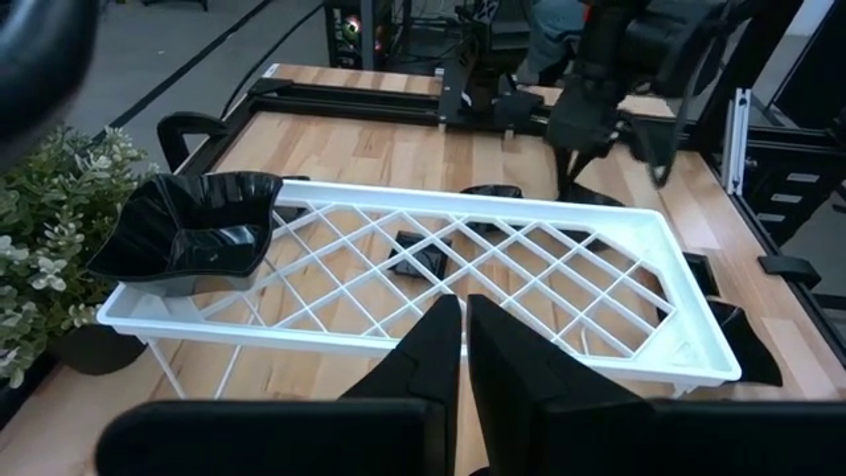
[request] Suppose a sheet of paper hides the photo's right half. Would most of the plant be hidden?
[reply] no
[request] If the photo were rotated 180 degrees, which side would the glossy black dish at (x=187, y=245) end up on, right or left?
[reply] right
